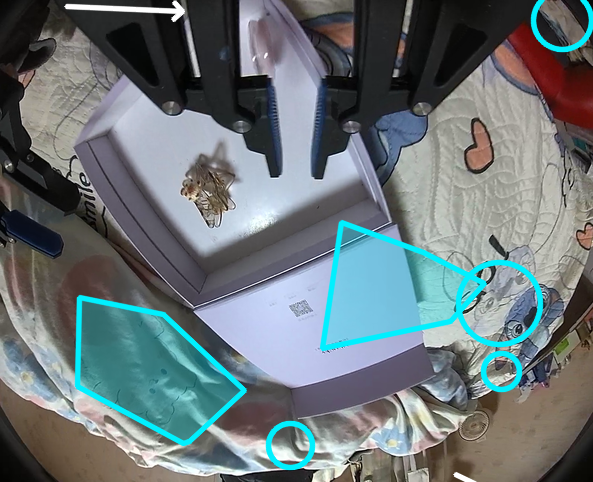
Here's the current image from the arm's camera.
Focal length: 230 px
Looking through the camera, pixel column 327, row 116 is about 7 centimeters away.
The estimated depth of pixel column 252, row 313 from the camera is 23 centimeters.
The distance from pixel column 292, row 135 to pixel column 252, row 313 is 18 centimeters.
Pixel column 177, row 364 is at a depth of 25 centimeters.
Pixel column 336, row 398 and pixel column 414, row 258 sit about 24 centimeters from each other.
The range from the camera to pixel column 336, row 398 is 29 centimeters.
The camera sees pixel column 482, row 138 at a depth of 18 centimeters.
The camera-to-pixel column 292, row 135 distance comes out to 19 centimeters.
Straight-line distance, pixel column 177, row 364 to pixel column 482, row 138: 48 centimeters.
